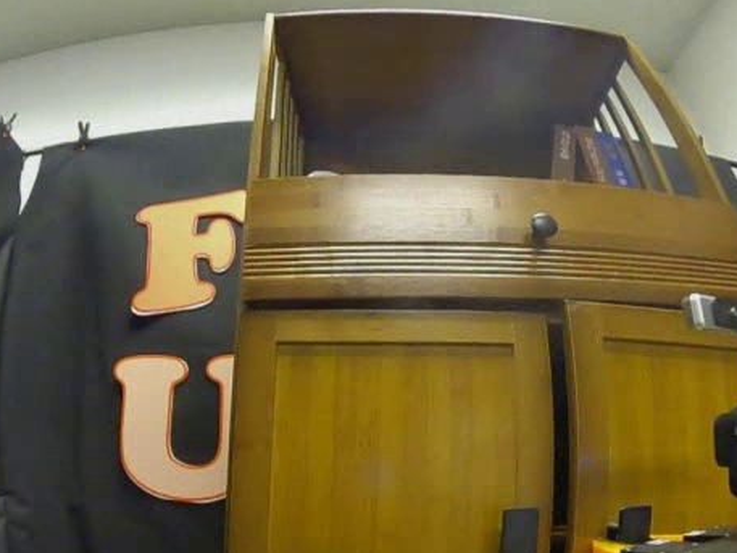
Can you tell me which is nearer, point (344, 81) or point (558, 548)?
point (558, 548)

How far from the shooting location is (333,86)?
0.878 m

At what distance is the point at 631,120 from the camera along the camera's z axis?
0.737 metres

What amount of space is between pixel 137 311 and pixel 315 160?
493 mm

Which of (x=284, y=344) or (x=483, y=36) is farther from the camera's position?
(x=483, y=36)

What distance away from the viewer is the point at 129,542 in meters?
0.777

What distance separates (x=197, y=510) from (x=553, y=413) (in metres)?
0.685

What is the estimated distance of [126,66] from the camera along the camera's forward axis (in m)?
2.079

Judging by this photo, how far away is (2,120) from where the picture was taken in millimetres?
998

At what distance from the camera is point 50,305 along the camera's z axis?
0.965 meters

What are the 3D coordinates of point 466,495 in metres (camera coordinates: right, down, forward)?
(0.089, 0.199, 0.388)

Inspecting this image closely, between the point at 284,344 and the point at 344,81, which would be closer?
the point at 284,344

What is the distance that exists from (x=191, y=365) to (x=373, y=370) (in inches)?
22.59

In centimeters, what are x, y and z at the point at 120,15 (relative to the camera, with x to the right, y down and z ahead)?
(-110.8, -158.3, 208.6)

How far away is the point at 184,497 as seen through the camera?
787 millimetres

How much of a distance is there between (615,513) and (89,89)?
2.523 m

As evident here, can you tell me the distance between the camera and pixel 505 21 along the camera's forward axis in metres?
0.733

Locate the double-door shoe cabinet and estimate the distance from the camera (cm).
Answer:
(476, 436), 41.0 cm

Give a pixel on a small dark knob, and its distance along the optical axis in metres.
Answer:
(542, 224), 0.466 metres
